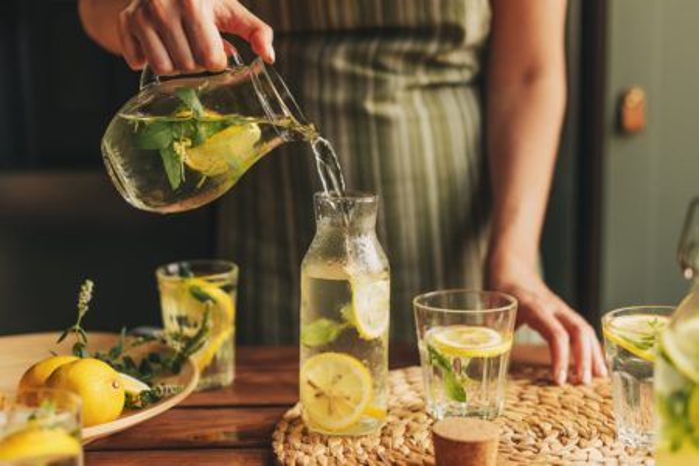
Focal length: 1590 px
(1) Before I do anything, I need to know how wide the bottle with lemon slices seen at (x=344, y=320) is.
Solution: ~0.07 m.
(2) Ignoring perspective, which is bigger, the glass of lemon water seen at (x=634, y=367) or the bottle with lemon slices seen at (x=344, y=320)?
Solution: The bottle with lemon slices.
(3) Report the depth value at the glass of lemon water seen at (x=634, y=367).
Solution: ~1.34 m.
